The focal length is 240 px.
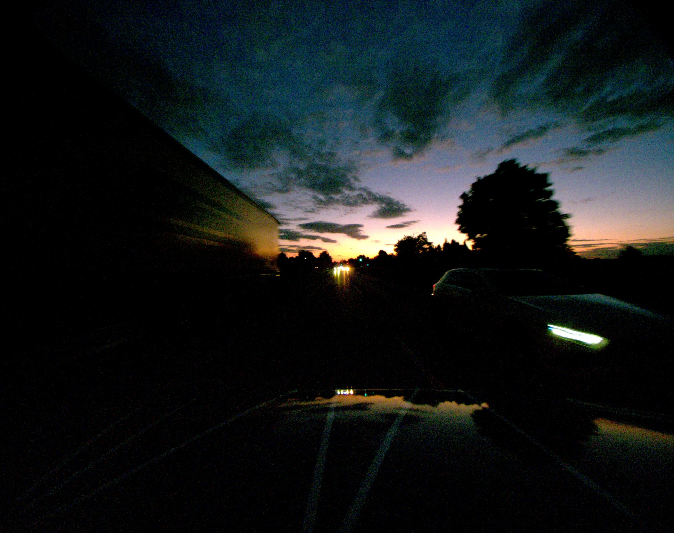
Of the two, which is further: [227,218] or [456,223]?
[456,223]

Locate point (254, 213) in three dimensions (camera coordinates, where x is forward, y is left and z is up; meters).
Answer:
(8.77, 3.11, 2.05)

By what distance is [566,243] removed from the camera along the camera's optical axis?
24093mm

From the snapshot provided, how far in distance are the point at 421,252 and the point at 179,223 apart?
192 ft

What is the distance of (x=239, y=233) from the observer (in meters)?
7.48

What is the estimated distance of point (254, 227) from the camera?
8.79 m

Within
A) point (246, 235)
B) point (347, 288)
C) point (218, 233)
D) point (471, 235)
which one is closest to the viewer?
point (218, 233)

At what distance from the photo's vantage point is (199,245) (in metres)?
5.28

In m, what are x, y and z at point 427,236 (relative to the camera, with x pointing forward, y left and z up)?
(63.24, -23.89, 8.64)

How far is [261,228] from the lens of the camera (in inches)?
381

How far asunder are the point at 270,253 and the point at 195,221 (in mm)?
5764

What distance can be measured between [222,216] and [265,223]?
393 cm

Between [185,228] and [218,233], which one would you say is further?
[218,233]

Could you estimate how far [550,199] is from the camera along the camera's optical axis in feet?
83.5

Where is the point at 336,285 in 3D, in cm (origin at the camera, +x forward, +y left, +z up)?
(1969, 16, -138)

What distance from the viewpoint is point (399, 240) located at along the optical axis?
239 ft

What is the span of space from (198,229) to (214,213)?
84 cm

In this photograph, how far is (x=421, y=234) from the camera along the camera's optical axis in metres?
64.3

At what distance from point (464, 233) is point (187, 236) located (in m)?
36.3

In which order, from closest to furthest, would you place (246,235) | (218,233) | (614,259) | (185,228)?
(185,228) < (218,233) < (246,235) < (614,259)

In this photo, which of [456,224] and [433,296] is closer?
[433,296]

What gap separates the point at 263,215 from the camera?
31.9 ft

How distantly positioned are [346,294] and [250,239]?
21.4 feet
